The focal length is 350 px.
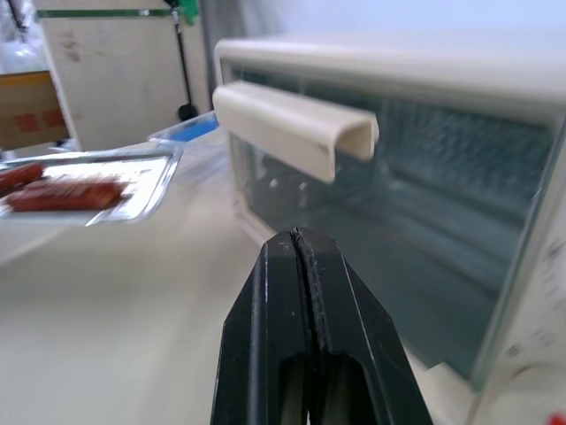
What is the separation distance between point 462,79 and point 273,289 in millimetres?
129

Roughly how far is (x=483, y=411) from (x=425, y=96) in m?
0.165

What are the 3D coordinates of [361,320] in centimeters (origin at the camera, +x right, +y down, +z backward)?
(1.5, 2.0, -6.2)

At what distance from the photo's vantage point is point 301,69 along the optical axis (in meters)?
0.231

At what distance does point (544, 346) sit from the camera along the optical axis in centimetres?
16.6

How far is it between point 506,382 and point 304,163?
0.154 metres

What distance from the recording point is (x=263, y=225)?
1.204 feet

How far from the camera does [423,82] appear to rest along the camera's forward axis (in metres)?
0.160

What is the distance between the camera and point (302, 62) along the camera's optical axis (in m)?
0.223

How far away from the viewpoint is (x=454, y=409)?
0.191 m

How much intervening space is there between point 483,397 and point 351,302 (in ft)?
0.555

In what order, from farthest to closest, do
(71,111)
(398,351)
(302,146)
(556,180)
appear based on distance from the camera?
(71,111) → (302,146) → (556,180) → (398,351)

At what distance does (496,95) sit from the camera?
13.6 centimetres

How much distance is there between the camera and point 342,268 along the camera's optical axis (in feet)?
0.237

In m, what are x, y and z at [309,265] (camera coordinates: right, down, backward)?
(0.007, 0.011, -0.074)

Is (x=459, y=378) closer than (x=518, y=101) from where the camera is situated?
No

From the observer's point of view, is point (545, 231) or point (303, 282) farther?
point (545, 231)

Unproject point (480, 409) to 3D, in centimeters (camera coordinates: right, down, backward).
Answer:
(10.6, 10.4, -18.1)

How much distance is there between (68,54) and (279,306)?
114.0 cm

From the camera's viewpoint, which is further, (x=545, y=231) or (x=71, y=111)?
(x=71, y=111)

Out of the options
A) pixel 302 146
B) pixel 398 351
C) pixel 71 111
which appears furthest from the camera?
pixel 71 111

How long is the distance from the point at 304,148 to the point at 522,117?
0.098 m

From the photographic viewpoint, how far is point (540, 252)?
13.9 centimetres
